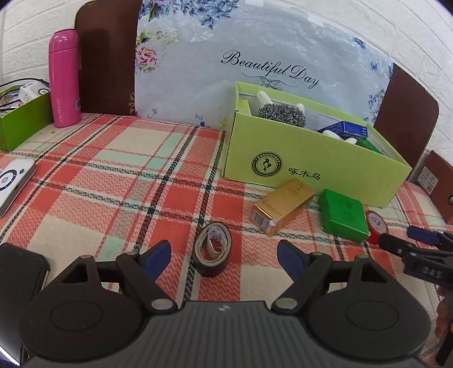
Find which of the black tape roll and the green box at pixel (x=343, y=220) lies farther from the camera.

the green box

Find the depth of the green-rimmed box at pixel (x=265, y=152).

~0.226 meters

Width across the black tape roll, please.

~0.028 meters

